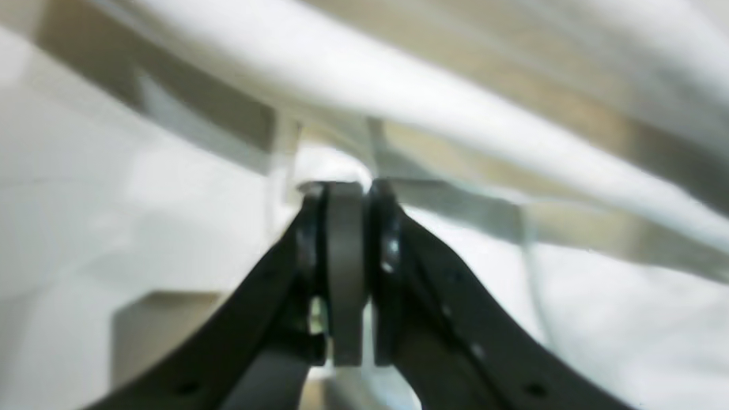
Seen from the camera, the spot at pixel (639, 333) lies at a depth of 148 mm.
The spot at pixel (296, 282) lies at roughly 85 mm from the camera.
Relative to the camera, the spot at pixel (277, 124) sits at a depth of 143 mm.
